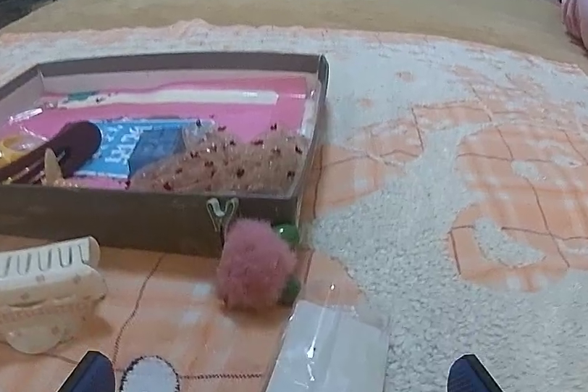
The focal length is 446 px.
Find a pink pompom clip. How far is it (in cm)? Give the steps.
Position in the image: (253, 267)
Endpoints: (253, 312), (261, 221)
Size in pixels = sqrt((261 - 253)^2 + (312 - 221)^2) = 91 px
Physical size: about 3.9 cm
Depth = focal length * physical size / size in pixels = 446 * 3.9 / 91 = 19.1 cm
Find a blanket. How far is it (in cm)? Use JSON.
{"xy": [539, 271], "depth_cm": 20.2}
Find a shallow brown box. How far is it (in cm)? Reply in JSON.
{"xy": [54, 205], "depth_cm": 21.5}
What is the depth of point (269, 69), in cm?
37.7
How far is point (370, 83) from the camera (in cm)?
39.3
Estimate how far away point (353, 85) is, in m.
0.39
